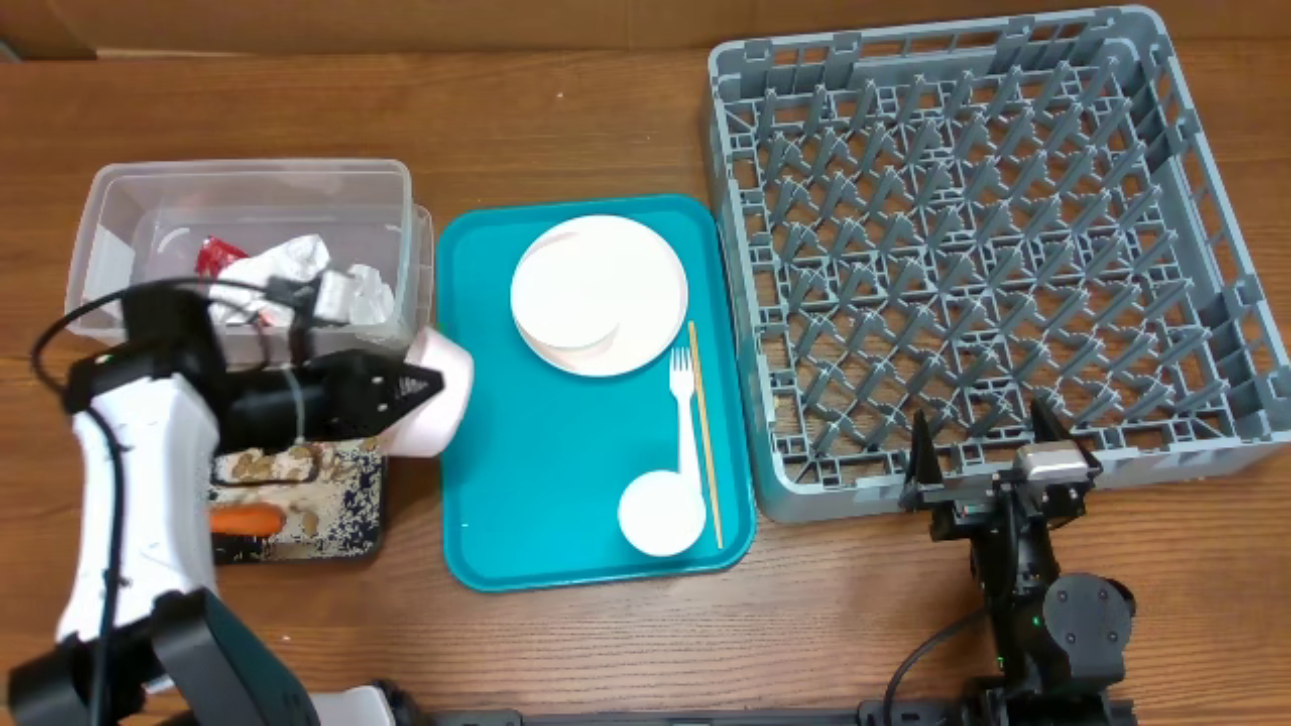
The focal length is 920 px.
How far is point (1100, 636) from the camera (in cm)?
58.4
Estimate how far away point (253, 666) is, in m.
0.436
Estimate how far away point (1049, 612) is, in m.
0.591
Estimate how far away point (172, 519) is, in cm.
47.0
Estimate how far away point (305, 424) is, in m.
0.672
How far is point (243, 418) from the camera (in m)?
0.644
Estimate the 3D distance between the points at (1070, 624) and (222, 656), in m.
0.494
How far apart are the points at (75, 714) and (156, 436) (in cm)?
15.7
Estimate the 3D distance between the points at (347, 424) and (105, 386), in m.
0.161
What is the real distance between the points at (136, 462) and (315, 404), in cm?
18.4
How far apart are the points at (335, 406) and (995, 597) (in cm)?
50.6
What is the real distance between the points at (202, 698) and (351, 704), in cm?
23.6
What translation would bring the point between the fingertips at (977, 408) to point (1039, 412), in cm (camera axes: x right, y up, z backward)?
4.7, -0.3, 1.0
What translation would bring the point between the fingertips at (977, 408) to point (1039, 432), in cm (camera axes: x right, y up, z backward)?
5.0, -2.0, 0.3
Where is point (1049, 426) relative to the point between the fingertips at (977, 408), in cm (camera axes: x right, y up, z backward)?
4.8, -1.3, 2.6
